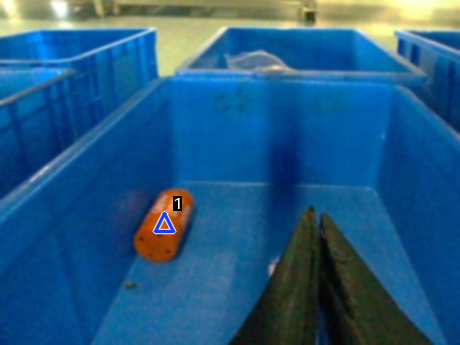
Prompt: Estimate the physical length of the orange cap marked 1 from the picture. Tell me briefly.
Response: I'd put the orange cap marked 1 at 8.7 centimeters.

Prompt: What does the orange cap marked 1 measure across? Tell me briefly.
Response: Somewhere near 4.5 centimeters.

